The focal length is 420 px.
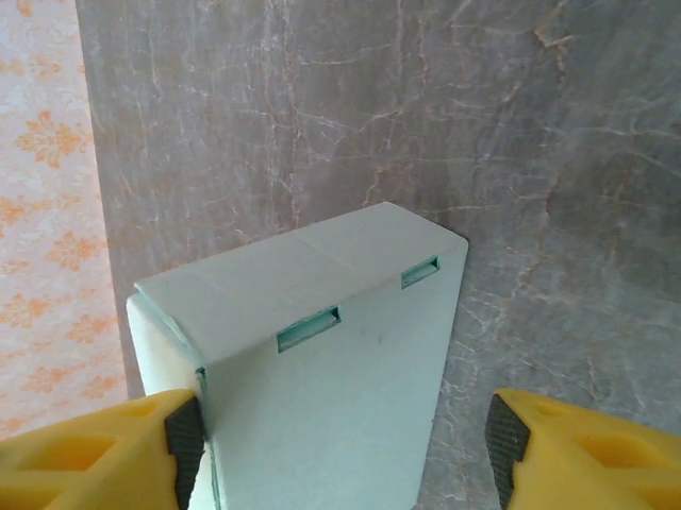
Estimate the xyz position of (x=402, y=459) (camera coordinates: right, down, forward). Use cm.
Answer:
(2.5, 9.0, 17.8)

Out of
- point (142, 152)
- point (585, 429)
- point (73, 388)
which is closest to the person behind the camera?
point (585, 429)

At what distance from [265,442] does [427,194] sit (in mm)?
100

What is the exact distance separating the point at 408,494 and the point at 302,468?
10.3 cm

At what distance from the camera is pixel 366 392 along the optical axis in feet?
0.44

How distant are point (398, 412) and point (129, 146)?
327 millimetres

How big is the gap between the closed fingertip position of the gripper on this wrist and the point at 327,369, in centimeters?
2.2

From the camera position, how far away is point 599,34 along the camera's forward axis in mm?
104

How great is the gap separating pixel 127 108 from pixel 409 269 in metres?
0.32

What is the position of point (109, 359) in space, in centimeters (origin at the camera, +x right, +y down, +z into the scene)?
(-36.4, 16.7, 63.7)

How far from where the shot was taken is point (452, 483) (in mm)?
190

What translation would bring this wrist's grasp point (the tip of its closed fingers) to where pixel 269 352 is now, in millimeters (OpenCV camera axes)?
(-18, -12, 3)

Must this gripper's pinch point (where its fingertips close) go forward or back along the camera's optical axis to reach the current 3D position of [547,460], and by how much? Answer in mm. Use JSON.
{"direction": "back", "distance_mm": 25}

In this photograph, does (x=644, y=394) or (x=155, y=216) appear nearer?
(x=644, y=394)

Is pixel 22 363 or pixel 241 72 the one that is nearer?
pixel 241 72

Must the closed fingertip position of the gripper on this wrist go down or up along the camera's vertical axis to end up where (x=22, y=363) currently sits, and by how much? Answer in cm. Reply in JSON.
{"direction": "down", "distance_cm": 11.3}

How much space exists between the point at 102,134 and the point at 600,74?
16.79 inches

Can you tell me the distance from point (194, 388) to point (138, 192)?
0.34 metres

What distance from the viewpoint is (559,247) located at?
12.7 centimetres

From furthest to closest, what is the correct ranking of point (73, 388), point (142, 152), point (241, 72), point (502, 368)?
point (73, 388)
point (142, 152)
point (241, 72)
point (502, 368)

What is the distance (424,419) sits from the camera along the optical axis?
0.582 feet

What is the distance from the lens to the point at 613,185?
0.11 meters

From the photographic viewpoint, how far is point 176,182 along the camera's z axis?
0.31 meters

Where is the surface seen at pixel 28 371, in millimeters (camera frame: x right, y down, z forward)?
(-425, 161, 553)

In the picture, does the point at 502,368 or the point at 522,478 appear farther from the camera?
the point at 502,368

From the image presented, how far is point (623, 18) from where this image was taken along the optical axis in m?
0.10

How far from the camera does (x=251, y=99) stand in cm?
21.5
